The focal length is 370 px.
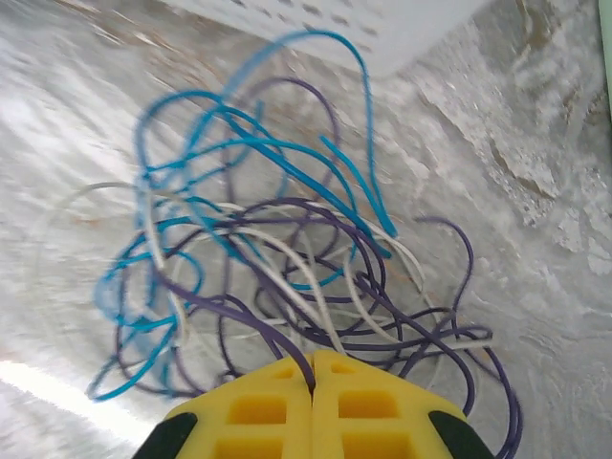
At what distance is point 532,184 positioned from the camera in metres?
0.173

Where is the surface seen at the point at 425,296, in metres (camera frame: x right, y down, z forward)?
(0.051, 0.029, 0.161)

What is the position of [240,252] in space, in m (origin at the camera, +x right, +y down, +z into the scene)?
(-0.028, 0.010, 0.155)

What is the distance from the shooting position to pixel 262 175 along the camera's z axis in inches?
6.57

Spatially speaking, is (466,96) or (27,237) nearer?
(27,237)

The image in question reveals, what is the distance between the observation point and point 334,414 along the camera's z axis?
0.064m

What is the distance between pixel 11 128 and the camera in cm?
16.4

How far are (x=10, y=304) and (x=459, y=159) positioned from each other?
8.01 inches

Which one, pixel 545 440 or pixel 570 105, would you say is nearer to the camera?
pixel 545 440

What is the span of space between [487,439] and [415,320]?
0.056 meters

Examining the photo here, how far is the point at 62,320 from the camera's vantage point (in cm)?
15.1

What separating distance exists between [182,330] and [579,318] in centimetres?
17.1

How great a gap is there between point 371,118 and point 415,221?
5.2 cm

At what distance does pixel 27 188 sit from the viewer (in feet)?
0.524

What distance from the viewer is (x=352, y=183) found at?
16.8cm

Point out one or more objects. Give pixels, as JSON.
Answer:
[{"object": "cables", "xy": [278, 259]}]

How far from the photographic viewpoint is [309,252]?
0.530ft
